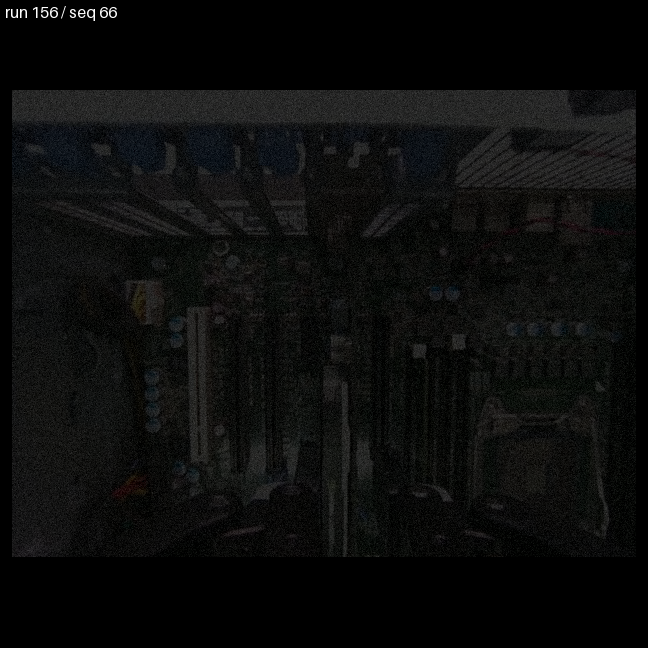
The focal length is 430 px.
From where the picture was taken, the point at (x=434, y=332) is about 245 mm away.
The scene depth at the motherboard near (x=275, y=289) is 244 mm.
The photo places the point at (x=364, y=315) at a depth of 246 mm.
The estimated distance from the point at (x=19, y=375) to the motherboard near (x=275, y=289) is 129 mm.
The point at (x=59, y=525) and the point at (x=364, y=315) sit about 175 mm from each other.
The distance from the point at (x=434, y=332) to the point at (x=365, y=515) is 116 mm.
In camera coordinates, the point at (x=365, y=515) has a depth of 251 mm.
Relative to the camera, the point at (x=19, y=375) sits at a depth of 154 mm.
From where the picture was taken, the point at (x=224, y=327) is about 241 mm away.
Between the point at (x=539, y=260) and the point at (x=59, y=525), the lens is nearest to the point at (x=59, y=525).
